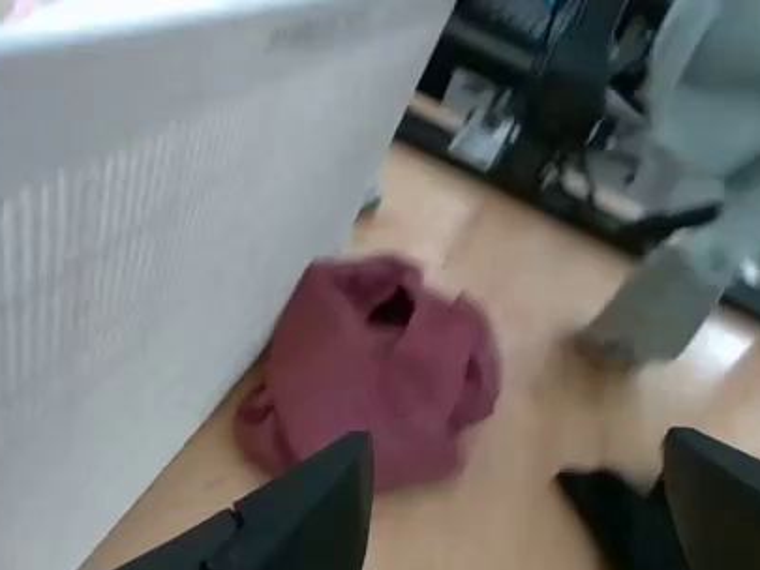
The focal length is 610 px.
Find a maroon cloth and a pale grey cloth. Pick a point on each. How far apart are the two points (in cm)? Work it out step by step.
Maroon cloth: pixel (381, 355), depth: about 33.7 cm
Pale grey cloth: pixel (740, 115), depth: about 34.5 cm
Difference in the image plane: about 24.5 cm
Depth difference = 34.5 - 33.7 = 0.8 cm
Straight-line distance = sqrt(difference in the image plane^2 + depth difference^2) = sqrt(24.5^2 + 0.8^2) = 24.5 cm
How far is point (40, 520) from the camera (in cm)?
16.7
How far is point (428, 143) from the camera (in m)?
0.669
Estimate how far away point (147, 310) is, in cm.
16.2
